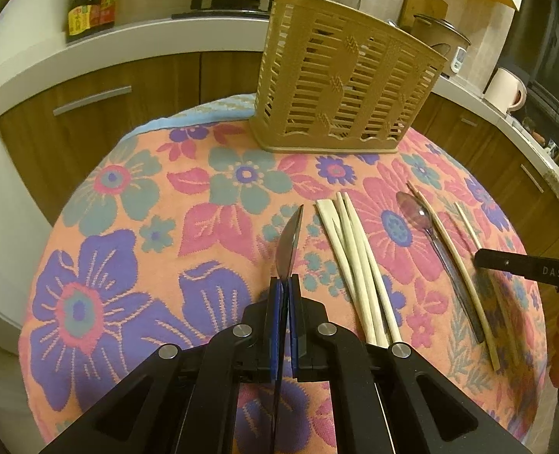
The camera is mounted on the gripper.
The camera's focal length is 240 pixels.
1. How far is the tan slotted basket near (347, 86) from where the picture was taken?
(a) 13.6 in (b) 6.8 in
b
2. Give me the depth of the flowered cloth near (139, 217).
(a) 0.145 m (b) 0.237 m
a
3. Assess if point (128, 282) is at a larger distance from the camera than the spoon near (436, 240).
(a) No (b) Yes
a
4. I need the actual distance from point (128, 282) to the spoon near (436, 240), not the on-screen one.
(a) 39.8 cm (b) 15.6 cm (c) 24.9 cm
c
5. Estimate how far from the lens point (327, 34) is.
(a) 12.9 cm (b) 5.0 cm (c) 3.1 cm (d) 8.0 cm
a
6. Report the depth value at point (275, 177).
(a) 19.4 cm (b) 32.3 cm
a
